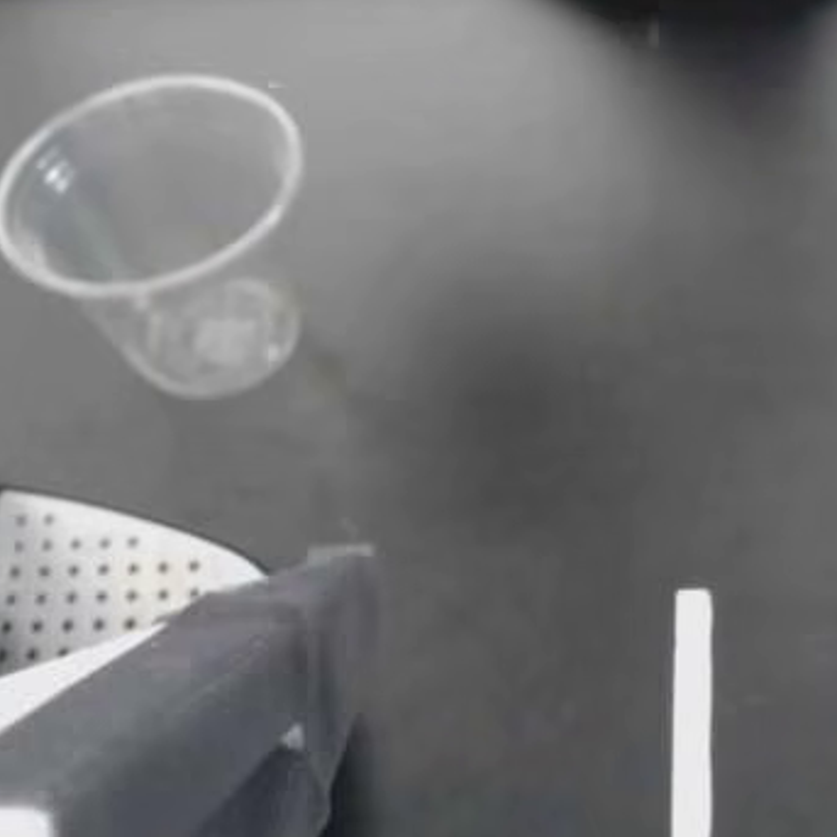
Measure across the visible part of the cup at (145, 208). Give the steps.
Actual span ~ 9.2 cm
Edges: (143, 373), (148, 78)
Apparent span = sqrt((148 - 143)**2 + (373 - 78)**2) = 295 px
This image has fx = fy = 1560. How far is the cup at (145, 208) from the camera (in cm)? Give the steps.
Distance from the camera = focal length * actual span / apparent span = 1560 * 9.2 / 295 = 48.7 cm
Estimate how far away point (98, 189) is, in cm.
49.2
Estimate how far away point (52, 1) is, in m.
0.63
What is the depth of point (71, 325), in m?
0.53
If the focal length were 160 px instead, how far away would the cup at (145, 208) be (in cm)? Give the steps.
Distance from the camera = focal length * actual span / apparent span = 160 * 9.2 / 295 = 5.0 cm
